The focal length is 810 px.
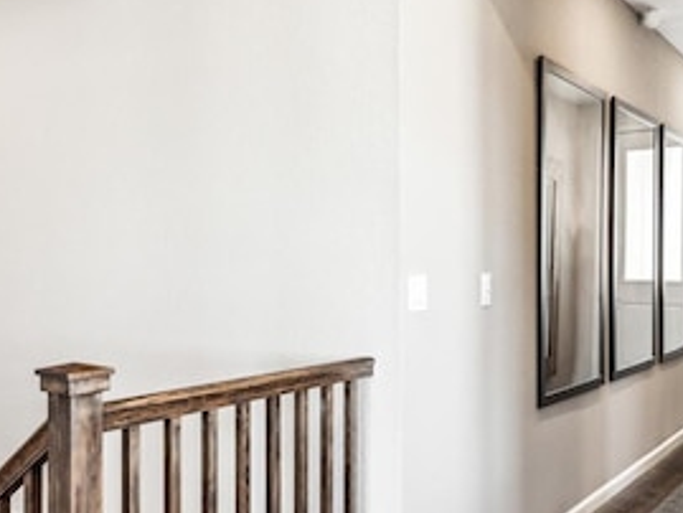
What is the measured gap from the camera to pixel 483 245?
2.86 meters

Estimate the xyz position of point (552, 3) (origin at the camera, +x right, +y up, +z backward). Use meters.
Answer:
(0.82, 1.01, -3.42)

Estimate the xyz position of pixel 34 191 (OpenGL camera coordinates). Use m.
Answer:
(-1.38, 0.29, -3.49)

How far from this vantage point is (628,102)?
170 inches

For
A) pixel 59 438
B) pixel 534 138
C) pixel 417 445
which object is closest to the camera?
pixel 59 438

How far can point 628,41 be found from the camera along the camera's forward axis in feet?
14.2

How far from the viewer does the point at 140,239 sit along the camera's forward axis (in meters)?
3.05

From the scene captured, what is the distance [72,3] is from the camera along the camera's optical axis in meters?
3.33

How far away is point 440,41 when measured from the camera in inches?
102

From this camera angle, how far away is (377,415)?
8.06ft

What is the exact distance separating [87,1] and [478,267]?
6.29 feet

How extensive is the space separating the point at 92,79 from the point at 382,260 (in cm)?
158

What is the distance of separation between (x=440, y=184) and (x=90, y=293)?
1555mm

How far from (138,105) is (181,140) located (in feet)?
0.97

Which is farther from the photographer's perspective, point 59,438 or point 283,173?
point 283,173

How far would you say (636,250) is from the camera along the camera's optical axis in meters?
4.41

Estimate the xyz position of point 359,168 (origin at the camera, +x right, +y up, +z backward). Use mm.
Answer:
(41, 263, -2474)

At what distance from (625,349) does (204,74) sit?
2.54 meters

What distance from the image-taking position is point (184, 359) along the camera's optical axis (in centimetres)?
293

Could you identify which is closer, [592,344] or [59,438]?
[59,438]

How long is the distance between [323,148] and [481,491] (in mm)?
1281

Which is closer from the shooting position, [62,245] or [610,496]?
[62,245]

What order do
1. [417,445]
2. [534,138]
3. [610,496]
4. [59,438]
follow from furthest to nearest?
[610,496] → [534,138] → [417,445] → [59,438]
